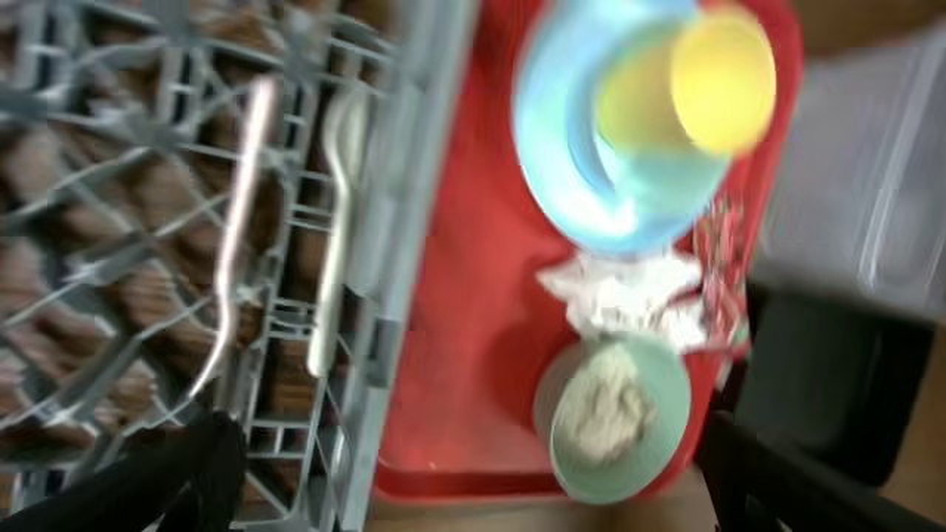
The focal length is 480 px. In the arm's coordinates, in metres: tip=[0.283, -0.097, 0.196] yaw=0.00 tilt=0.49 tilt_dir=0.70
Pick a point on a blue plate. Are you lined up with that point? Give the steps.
Blue plate: pixel (618, 219)
Where the gripper would land: (354, 292)
Error right in the image ≈ 0.190 m
Error up in the image ≈ 0.032 m
Image right, in the arm's axes = (cos(yaw), sin(yaw)) = (cos(0.00), sin(0.00)) = (1.000, 0.000)
Image up, in the arm's axes = (-sin(yaw), cos(yaw)) = (0.000, 1.000)
Move = error right * image right + error up * image up = 0.190 * (1.000, 0.000) + 0.032 * (0.000, 1.000) = (0.190, 0.032) m
New position = tip + move = (0.283, -0.097) + (0.190, 0.032) = (0.473, -0.065) m
Length of the move = sqrt(0.190^2 + 0.032^2) = 0.193 m
Lined up (within 0.02 m)? 0.193 >= 0.02, so no
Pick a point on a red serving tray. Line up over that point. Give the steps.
Red serving tray: pixel (461, 455)
Where the gripper would land: (354, 292)
Error right in the image ≈ 0.078 m
Error up in the image ≈ -0.133 m
Image right, in the arm's axes = (cos(yaw), sin(yaw)) = (cos(0.00), sin(0.00)) = (1.000, 0.000)
Image up, in the arm's axes = (-sin(yaw), cos(yaw)) = (0.000, 1.000)
Move = error right * image right + error up * image up = 0.078 * (1.000, 0.000) + (-0.133) * (0.000, 1.000) = (0.078, -0.133) m
New position = tip + move = (0.283, -0.097) + (0.078, -0.133) = (0.361, -0.230) m
Length of the move = sqrt(0.078^2 + (-0.133)^2) = 0.154 m
Lined up to begin with (within 0.02 m)? 0.154 >= 0.02, so no
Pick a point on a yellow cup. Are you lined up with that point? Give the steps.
Yellow cup: pixel (685, 96)
Where the gripper would land: (354, 292)
Error right in the image ≈ 0.167 m
Error up in the image ≈ 0.100 m
Image right, in the arm's axes = (cos(yaw), sin(yaw)) = (cos(0.00), sin(0.00)) = (1.000, 0.000)
Image up, in the arm's axes = (-sin(yaw), cos(yaw)) = (0.000, 1.000)
Move = error right * image right + error up * image up = 0.167 * (1.000, 0.000) + 0.100 * (0.000, 1.000) = (0.167, 0.100) m
New position = tip + move = (0.283, -0.097) + (0.167, 0.100) = (0.450, 0.003) m
Length of the move = sqrt(0.167^2 + 0.100^2) = 0.195 m
Lined up (within 0.02 m)? 0.195 >= 0.02, so no
